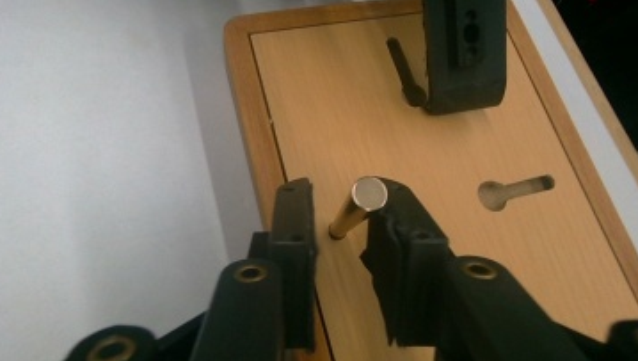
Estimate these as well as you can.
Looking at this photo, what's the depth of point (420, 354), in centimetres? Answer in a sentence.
Point (420, 354) sits 9.9 cm from the camera.

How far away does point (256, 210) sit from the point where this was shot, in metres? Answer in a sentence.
The z-distance from the camera to point (256, 210) is 0.136 m.

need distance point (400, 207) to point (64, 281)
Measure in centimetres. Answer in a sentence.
Measured point to point, point (400, 207) and point (64, 281) are 9.0 cm apart.

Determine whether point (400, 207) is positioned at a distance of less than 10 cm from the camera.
Yes.

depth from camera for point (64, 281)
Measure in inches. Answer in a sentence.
The estimated depth of point (64, 281) from the camera is 4.0 in.

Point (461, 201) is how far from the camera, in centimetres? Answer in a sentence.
Relative to the camera, point (461, 201) sits at a depth of 12.1 cm.

